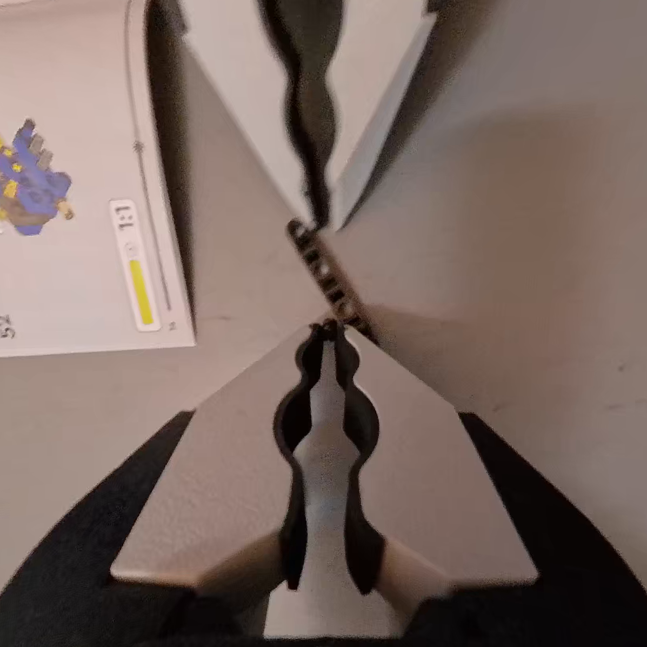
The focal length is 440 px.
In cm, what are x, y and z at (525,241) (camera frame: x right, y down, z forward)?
(7.0, -2.6, 15.6)

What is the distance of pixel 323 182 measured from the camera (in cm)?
15.0

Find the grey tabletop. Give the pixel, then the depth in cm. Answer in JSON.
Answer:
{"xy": [509, 251], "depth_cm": 15.6}

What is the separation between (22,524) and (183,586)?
161 millimetres

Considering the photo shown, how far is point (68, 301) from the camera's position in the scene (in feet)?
0.549

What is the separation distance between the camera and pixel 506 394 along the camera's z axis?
15.4 centimetres

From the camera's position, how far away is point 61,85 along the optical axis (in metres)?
0.155

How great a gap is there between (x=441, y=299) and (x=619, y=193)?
6.7 centimetres

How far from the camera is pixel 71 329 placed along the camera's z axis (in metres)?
0.170

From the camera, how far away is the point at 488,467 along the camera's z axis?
0.262 feet

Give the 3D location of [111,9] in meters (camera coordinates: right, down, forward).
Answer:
(-0.069, -0.100, 0.158)

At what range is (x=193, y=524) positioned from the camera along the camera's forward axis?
6.8cm

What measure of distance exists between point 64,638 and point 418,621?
0.153ft

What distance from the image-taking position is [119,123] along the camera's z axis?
154 millimetres
